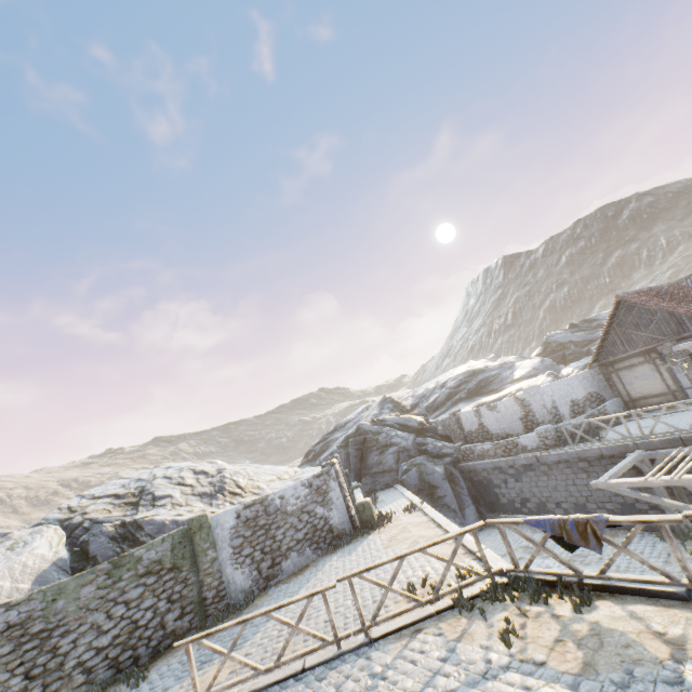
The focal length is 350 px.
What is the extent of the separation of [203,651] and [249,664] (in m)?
3.44

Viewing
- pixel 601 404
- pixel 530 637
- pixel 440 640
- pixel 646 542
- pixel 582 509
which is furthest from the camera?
pixel 601 404

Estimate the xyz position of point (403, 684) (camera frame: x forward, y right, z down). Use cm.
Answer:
(557, 93, 546)

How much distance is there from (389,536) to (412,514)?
2258 mm

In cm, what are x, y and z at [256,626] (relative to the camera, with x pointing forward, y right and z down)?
(958, -247, 777)

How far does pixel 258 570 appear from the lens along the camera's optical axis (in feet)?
40.7

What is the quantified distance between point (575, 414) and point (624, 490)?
8167 millimetres

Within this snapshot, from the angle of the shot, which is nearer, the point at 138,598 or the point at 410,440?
the point at 138,598

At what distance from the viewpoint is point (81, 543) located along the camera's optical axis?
1399cm

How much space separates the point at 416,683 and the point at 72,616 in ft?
31.8

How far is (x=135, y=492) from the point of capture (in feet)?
64.7

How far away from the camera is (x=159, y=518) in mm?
13727

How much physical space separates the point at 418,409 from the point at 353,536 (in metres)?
20.7

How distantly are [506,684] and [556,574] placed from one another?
259 centimetres

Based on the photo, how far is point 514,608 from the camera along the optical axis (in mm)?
6453

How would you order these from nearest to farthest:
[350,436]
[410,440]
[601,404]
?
[601,404] → [410,440] → [350,436]

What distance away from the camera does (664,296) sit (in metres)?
17.9

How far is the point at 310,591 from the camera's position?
732 cm

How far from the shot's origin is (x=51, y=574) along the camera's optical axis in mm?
11922

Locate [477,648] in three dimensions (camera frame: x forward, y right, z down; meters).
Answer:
(5.79, 2.20, 5.05)

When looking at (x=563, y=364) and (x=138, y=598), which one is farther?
(x=563, y=364)

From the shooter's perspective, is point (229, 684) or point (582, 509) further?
point (582, 509)

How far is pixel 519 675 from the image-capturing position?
4.96 meters
